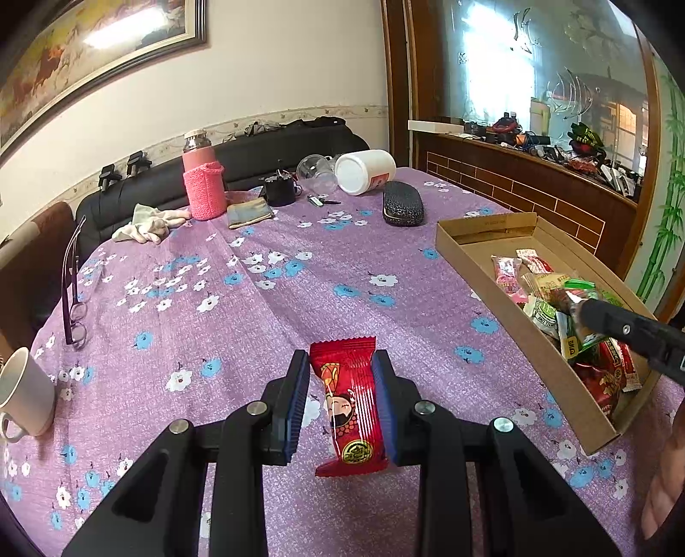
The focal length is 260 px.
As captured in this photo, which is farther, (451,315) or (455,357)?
(451,315)

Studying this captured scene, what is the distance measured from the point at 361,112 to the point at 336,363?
189.9 cm

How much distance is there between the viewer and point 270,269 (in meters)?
0.299

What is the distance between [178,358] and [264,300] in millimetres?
103

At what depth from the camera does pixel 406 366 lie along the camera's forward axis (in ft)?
0.617

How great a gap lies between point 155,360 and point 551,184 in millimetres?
1115

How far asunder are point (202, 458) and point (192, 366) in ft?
0.517

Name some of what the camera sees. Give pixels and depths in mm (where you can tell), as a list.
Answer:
- counter [300,300]: 256 mm
- white mug [26,394]
- knitted sleeve [204,184]: 430 mm
- dark glasses case [403,208]

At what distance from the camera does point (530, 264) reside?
0.263m

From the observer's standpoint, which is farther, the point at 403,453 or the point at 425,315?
the point at 425,315

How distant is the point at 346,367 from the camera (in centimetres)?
11.6

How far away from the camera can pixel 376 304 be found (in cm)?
24.2

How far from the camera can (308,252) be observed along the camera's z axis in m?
0.328

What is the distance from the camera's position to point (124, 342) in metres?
0.213

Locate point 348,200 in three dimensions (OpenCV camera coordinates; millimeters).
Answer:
(15, -165, 477)

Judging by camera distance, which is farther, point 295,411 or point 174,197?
point 174,197

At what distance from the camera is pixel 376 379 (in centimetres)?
10.5

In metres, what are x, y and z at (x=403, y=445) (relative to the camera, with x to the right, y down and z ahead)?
(0.019, 0.047, 0.067)
